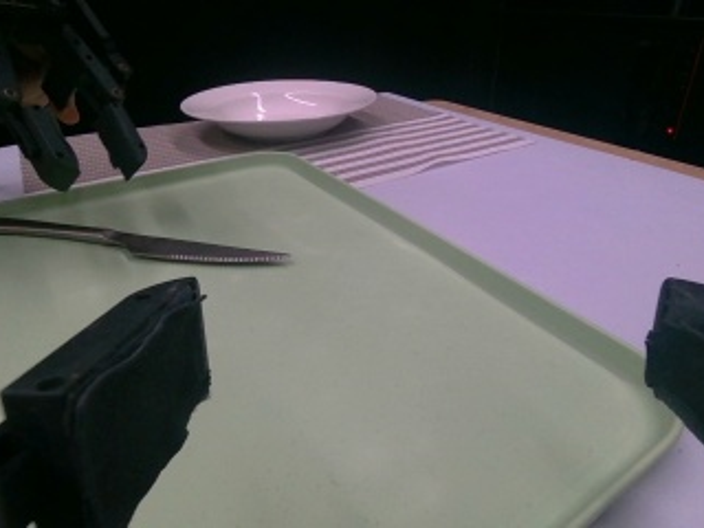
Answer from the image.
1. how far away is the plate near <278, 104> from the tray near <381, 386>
about 475 millimeters
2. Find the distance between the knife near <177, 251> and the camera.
about 288 millimeters
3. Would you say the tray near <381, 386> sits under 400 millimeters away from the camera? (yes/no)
yes
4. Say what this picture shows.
A serrated knife lies on a light green tray on a table, with a white dish on a placemat behind it and dark robot grippers around the edges of the view.
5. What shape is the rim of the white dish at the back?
Round
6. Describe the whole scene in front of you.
A pale green tray with a raised rim lies on a light-coloured table, with a metal serrated knife resting on it. Behind it, a shallow white dish sits on a patterned placemat with a striped section. Dark gripper fingers show at the bottom left and right, another dark gripper reaches in at the top left, and the background is mostly black.
